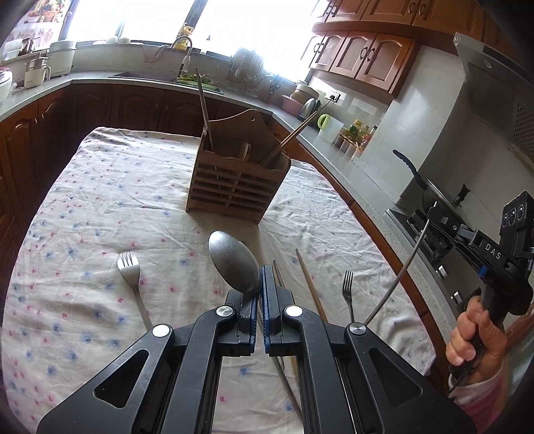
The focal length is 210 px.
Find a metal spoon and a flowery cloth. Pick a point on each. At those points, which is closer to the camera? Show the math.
Metal spoon: pixel (232, 258), depth ≈ 9.0 cm
Flowery cloth: pixel (106, 207), depth ≈ 26.9 cm
Comparison: 9.0 < 26.9
Closer to the camera: metal spoon
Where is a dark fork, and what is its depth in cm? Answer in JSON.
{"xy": [347, 282], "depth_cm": 35.8}
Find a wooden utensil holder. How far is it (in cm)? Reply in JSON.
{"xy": [229, 186], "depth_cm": 32.6}
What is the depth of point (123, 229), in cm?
25.9
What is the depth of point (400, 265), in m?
0.470
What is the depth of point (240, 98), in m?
1.238
